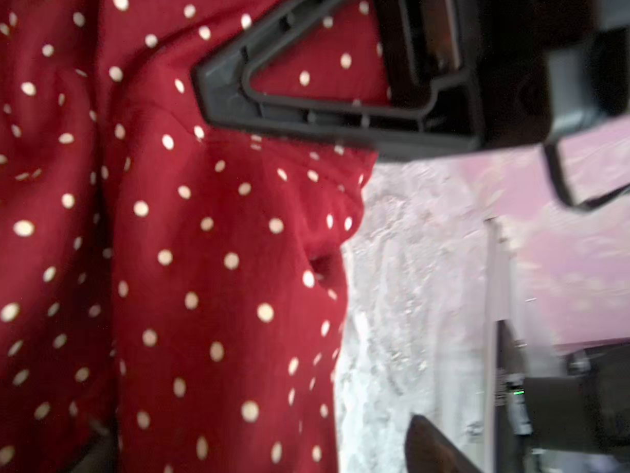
- How much distance separates the camera from the point at column 195, row 1? Give it in mm. Tell me briefly.
- That's 94 mm.
- More than 700 mm between the camera and the point at column 463, row 445?
- No
- Along the viewing direction, how far away is the point at column 41, row 2? Give it in mm. Tell me briefly.
- The depth is 94 mm.
